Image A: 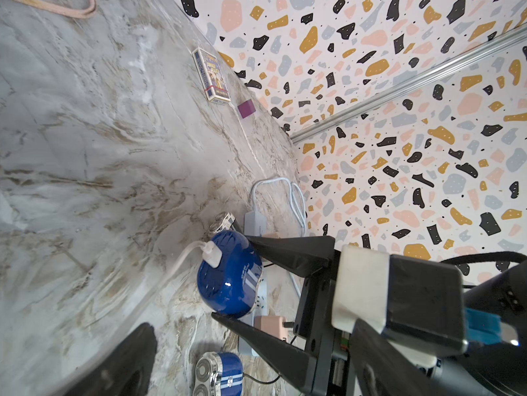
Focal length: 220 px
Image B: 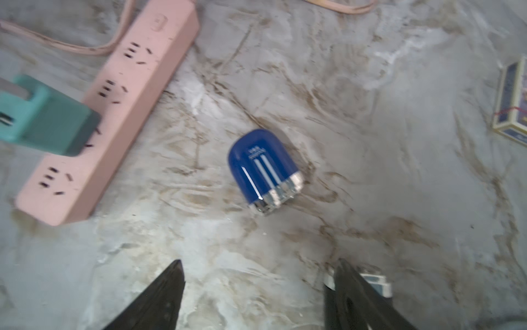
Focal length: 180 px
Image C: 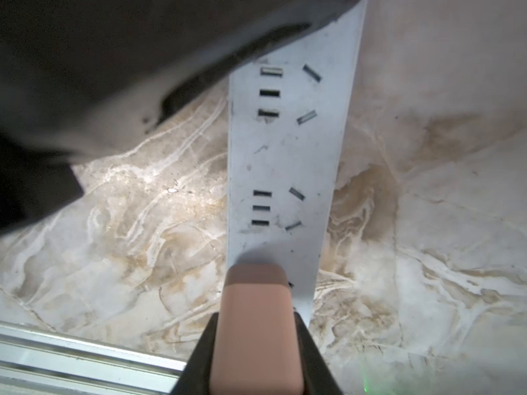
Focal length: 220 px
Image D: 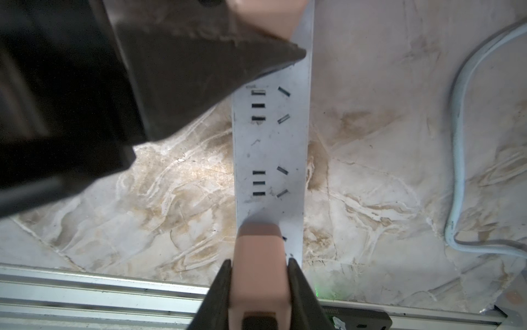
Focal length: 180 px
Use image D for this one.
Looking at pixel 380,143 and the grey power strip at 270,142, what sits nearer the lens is the grey power strip at 270,142.
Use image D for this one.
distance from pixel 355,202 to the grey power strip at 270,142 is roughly 0.131 m
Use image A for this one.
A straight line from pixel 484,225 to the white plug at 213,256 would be 0.812 m long.
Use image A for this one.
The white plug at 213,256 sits 0.146 m from the camera.
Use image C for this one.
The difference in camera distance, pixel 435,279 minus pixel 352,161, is 0.028 m.
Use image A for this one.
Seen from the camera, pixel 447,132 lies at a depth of 0.719 m.
